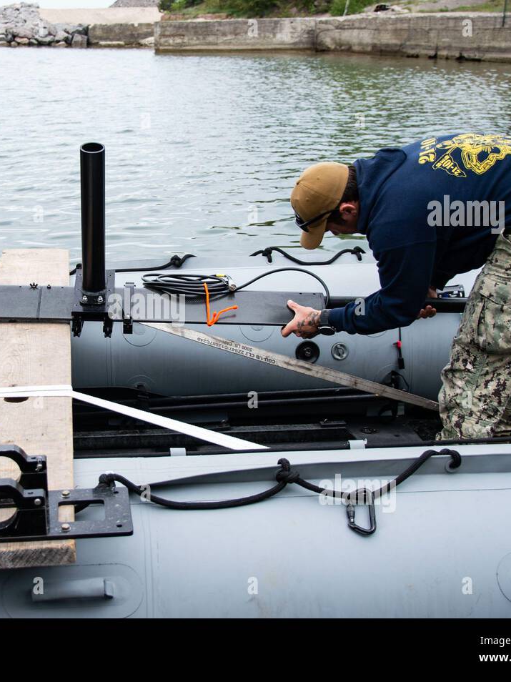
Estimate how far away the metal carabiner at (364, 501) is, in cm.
225.6
